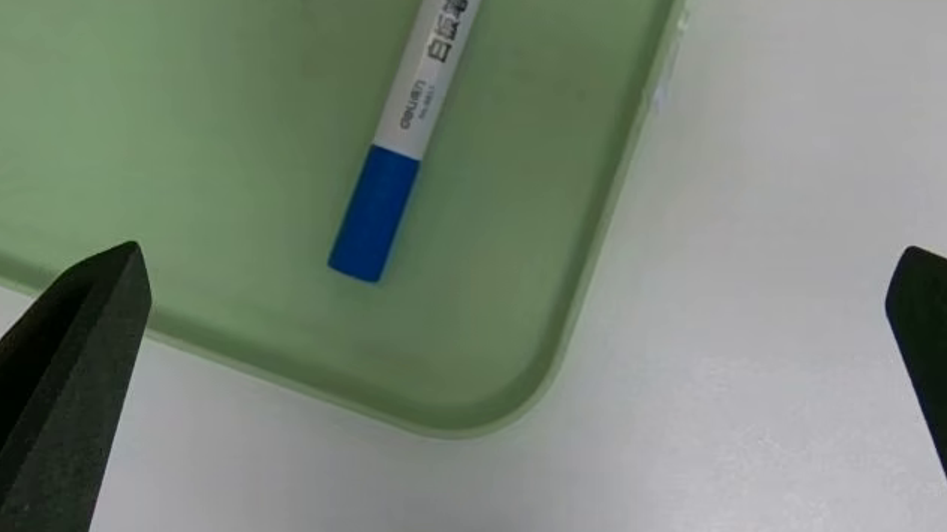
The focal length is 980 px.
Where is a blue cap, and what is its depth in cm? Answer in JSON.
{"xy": [385, 179], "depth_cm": 28.0}
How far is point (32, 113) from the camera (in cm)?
31.0
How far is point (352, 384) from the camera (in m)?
0.30
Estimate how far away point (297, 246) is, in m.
0.30
